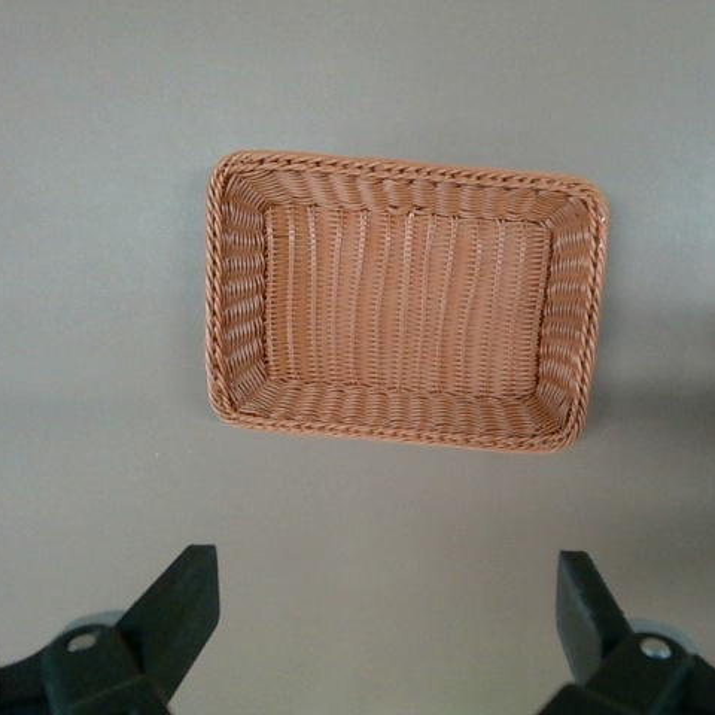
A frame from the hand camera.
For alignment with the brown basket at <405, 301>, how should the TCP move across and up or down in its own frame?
0.4 in to the left, 3.4 in up.
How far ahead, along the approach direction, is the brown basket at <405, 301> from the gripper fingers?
16.3 in.
